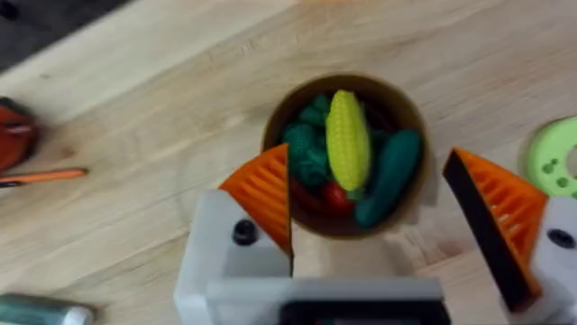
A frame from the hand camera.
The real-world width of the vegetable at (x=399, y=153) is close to 2.7cm.
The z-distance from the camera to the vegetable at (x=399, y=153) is 26.2cm.
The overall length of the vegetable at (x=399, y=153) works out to 8.7cm.
